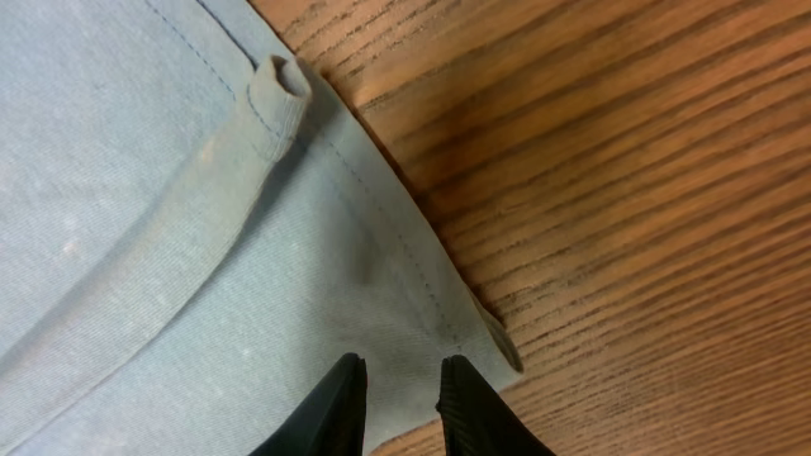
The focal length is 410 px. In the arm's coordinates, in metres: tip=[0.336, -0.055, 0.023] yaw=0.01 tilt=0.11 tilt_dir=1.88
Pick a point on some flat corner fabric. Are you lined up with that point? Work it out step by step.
Flat corner fabric: at (379, 291)
Going straight down, the gripper lands at: (405, 311)
Error right in the image ≈ -0.008 m
Error up in the image ≈ 0.006 m
Image right, in the arm's axes = (cos(yaw), sin(yaw)) = (cos(0.01), sin(0.01)) = (1.000, 0.010)
Image up, in the arm's axes = (-sin(yaw), cos(yaw)) = (-0.010, 1.000)
Move = error right * image right + error up * image up = -0.008 * (1.000, 0.010) + 0.006 * (-0.010, 1.000) = (-0.008, 0.006) m
Goal = tip + move = (0.336, -0.055) + (-0.008, 0.006) = (0.328, -0.049) m
Distance to move = sqrt((-0.008)^2 + 0.006^2) = 0.010 m
Lined up (within 0.02 m)? 0.010 < 0.02, so yes
